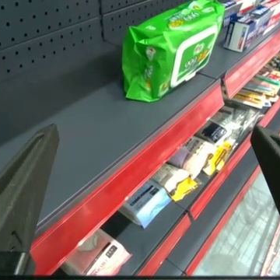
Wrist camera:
Going by depth from the camera, is point x=13, y=40 the nearer one relative to point x=271, y=224? Return a boolean. true
Which would the camera see as farther away: point x=103, y=258 or point x=274, y=259? point x=274, y=259
How far away from the viewer does point x=125, y=164 sit? (in millimeters) Leave out the unit. 309
Point x=192, y=183 and point x=125, y=164: distance? (in millimeters) Leave out the unit. 529
